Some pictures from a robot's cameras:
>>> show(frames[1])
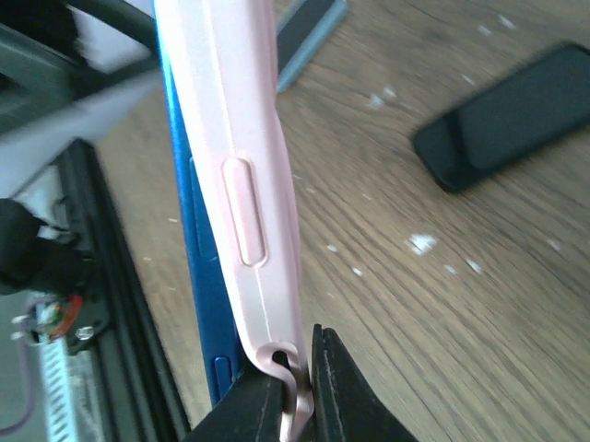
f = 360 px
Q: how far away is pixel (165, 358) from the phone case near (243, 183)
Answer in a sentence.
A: The distance separating the phone case near (243, 183) and pixel (165, 358) is roughly 35.9 cm.
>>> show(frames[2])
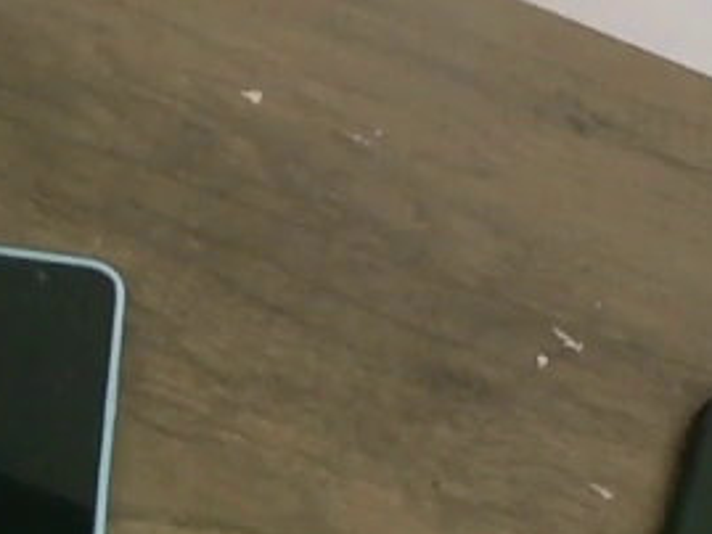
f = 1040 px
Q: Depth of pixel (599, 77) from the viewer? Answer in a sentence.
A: Looking through the camera, pixel (599, 77) is about 58.8 cm away.
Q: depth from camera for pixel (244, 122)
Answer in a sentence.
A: In camera coordinates, pixel (244, 122) has a depth of 48.0 cm.
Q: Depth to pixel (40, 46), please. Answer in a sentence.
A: The photo places pixel (40, 46) at a depth of 47.0 cm.
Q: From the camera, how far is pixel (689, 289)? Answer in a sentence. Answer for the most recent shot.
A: The distance from the camera to pixel (689, 289) is 50.6 cm.
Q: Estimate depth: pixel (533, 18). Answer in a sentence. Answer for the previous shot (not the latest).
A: Seen from the camera, pixel (533, 18) lies at a depth of 33.1 cm.
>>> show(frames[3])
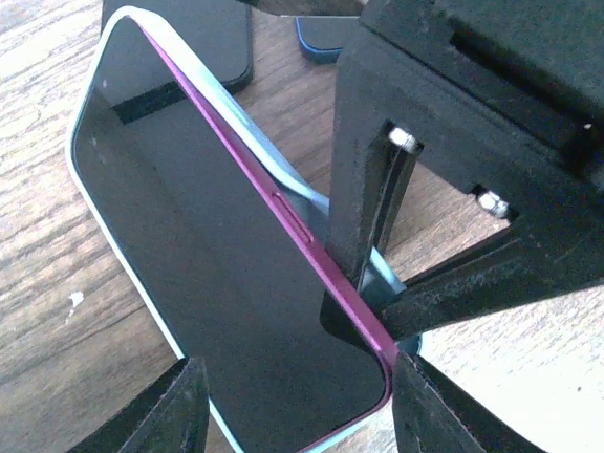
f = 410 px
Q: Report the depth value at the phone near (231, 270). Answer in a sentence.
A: The range from the camera to the phone near (231, 270) is 12.8 cm.
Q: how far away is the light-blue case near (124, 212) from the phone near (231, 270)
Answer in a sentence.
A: The segment joining the phone near (231, 270) and the light-blue case near (124, 212) has a length of 5.3 cm.
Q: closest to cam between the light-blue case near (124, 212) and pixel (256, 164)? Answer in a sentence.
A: Between the light-blue case near (124, 212) and pixel (256, 164), the one closer to the camera is pixel (256, 164).
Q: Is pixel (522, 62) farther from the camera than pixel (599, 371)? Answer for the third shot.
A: Nope
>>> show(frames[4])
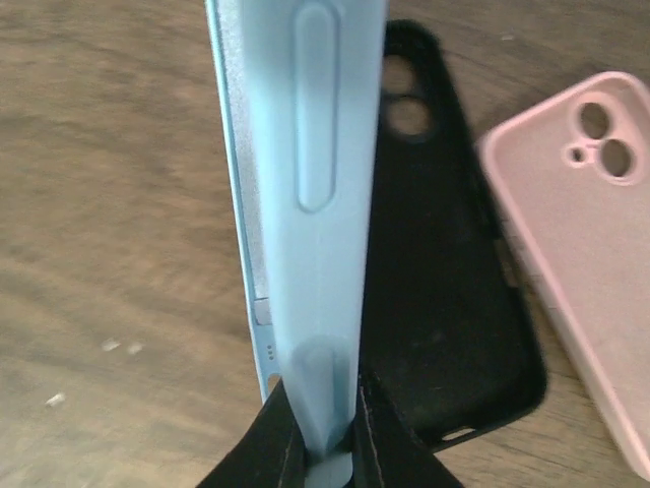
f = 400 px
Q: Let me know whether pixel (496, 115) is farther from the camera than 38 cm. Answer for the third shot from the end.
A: Yep
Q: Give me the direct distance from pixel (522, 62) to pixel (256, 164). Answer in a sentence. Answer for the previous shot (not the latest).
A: The estimated distance from pixel (256, 164) to pixel (522, 62) is 7.6 cm.
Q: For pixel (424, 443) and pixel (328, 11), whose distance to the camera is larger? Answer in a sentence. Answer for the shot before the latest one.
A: Between pixel (328, 11) and pixel (424, 443), the one that lies farther from the camera is pixel (328, 11).
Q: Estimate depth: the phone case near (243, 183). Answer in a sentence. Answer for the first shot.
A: From the look of it, the phone case near (243, 183) is 5.3 cm from the camera.
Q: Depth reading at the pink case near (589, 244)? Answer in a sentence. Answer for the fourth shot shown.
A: The pink case near (589, 244) lies at roughly 15.4 cm from the camera.
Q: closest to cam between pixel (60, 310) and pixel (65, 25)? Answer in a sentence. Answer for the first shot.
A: Checking pixel (60, 310) against pixel (65, 25), the one with less depth is pixel (65, 25).
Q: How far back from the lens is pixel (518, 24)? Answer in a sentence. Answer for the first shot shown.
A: The photo places pixel (518, 24) at a depth of 33.6 cm.
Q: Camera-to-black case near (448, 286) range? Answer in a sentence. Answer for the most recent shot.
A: Along the camera's viewing axis, the black case near (448, 286) is 15.1 cm out.
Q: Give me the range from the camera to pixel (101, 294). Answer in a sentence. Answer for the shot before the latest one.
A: The photo places pixel (101, 294) at a depth of 16.0 cm.
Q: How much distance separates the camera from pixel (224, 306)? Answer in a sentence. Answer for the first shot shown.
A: Pixel (224, 306) has a depth from the camera of 7.2 cm.
